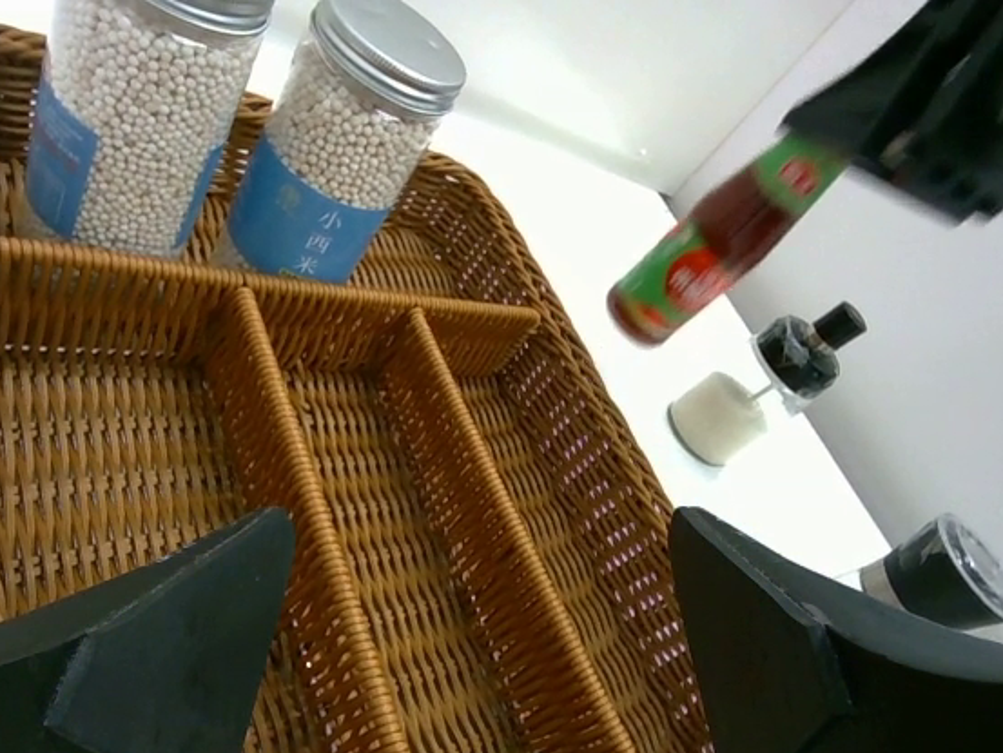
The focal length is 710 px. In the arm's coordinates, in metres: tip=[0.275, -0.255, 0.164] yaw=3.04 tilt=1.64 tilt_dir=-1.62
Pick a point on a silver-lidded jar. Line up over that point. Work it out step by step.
Silver-lidded jar: pixel (378, 77)
Where the gripper would land: (249, 738)
Offset right in the picture ≈ -0.050 m, after correcting for the viewing angle (in raw pixels, the point is right of the landing spot)
Offset up in the picture ≈ 0.169 m
Picture right, in the arm's axes = (cos(yaw), sin(yaw)) = (cos(3.04), sin(3.04)) = (-0.995, 0.101)
Picture up, in the arm's axes = (-sin(yaw), cos(yaw)) = (-0.101, -0.995)
Move = offset right * picture right + offset up * picture up = -0.050 * (-0.995, 0.101) + 0.169 * (-0.101, -0.995) = (0.033, -0.173) m
Target = tip + move = (0.275, -0.255) + (0.033, -0.173) = (0.308, -0.428) m
Length of the move = sqrt(0.033^2 + (-0.173)^2) = 0.176 m
Already lined up (within 0.02 m)? 0.176 >= 0.02, so no
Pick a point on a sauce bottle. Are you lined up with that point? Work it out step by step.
Sauce bottle: pixel (733, 227)
Where the gripper would land: (249, 738)
Offset right in the picture ≈ 0.148 m
Offset up in the picture ≈ 0.257 m
Picture right, in the arm's axes = (cos(yaw), sin(yaw)) = (cos(3.04), sin(3.04)) = (-0.995, 0.101)
Picture up, in the arm's axes = (-sin(yaw), cos(yaw)) = (-0.101, -0.995)
Move = offset right * picture right + offset up * picture up = 0.148 * (-0.995, 0.101) + 0.257 * (-0.101, -0.995) = (-0.173, -0.241) m
Target = tip + move = (0.275, -0.255) + (-0.173, -0.241) = (0.102, -0.496) m
Length of the move = sqrt((-0.173)^2 + (-0.241)^2) = 0.297 m
Lined up (within 0.02 m)? 0.297 >= 0.02, so no
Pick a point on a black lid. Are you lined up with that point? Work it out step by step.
Black lid: pixel (842, 325)
Where the gripper would land: (249, 738)
Offset right in the picture ≈ 0.276 m
Offset up in the picture ≈ 0.286 m
Picture right, in the arm's axes = (cos(yaw), sin(yaw)) = (cos(3.04), sin(3.04)) = (-0.995, 0.101)
Picture up, in the arm's axes = (-sin(yaw), cos(yaw)) = (-0.101, -0.995)
Move = offset right * picture right + offset up * picture up = 0.276 * (-0.995, 0.101) + 0.286 * (-0.101, -0.995) = (-0.304, -0.257) m
Target = tip + move = (0.275, -0.255) + (-0.304, -0.257) = (-0.029, -0.512) m
Length of the move = sqrt((-0.304)^2 + (-0.257)^2) = 0.398 m
Lined up (within 0.02 m)? 0.398 >= 0.02, so no
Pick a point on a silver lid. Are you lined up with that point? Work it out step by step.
Silver lid: pixel (378, 40)
Where the gripper would land: (249, 738)
Offset right in the picture ≈ -0.055 m, after correcting for the viewing angle (in raw pixels, the point is right of the landing spot)
Offset up in the picture ≈ 0.178 m
Picture right, in the arm's axes = (cos(yaw), sin(yaw)) = (cos(3.04), sin(3.04)) = (-0.995, 0.101)
Picture up, in the arm's axes = (-sin(yaw), cos(yaw)) = (-0.101, -0.995)
Move = offset right * picture right + offset up * picture up = -0.055 * (-0.995, 0.101) + 0.178 * (-0.101, -0.995) = (0.037, -0.183) m
Target = tip + move = (0.275, -0.255) + (0.037, -0.183) = (0.312, -0.438) m
Length of the move = sqrt(0.037^2 + (-0.183)^2) = 0.187 m
Lined up (within 0.02 m)? 0.187 >= 0.02, so no
